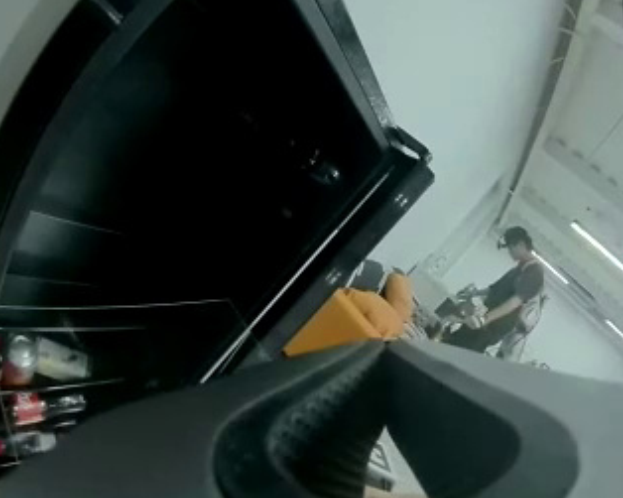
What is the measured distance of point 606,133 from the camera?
1.62 meters

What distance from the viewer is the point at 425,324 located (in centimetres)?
253.2

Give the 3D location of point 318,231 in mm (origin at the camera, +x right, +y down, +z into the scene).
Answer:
(9, -24, 413)

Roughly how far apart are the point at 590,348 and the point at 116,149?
257.87 inches

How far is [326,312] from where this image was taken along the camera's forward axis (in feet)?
4.49

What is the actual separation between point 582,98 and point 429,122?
179.4cm

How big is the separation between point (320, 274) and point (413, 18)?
773 mm

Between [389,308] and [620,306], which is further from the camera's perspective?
[620,306]

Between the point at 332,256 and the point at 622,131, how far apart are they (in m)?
2.74

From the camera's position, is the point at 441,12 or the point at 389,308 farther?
the point at 389,308

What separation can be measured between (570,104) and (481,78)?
1577 mm

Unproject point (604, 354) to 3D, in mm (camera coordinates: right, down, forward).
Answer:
(5048, 2176, 3744)

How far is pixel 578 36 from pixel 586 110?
2.915 ft

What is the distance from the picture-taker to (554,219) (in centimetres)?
346.0

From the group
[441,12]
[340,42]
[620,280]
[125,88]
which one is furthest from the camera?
[620,280]

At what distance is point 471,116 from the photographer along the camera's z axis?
1333mm

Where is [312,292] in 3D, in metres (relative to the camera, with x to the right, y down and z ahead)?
(0.001, 0.062, 0.434)

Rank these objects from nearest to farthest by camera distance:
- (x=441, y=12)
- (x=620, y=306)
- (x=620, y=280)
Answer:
1. (x=441, y=12)
2. (x=620, y=280)
3. (x=620, y=306)

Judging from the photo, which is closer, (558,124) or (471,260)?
(558,124)

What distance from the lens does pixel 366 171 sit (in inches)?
15.42

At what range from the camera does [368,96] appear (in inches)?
10.17

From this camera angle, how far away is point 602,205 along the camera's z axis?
2205 mm

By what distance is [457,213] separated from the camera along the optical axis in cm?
264.6
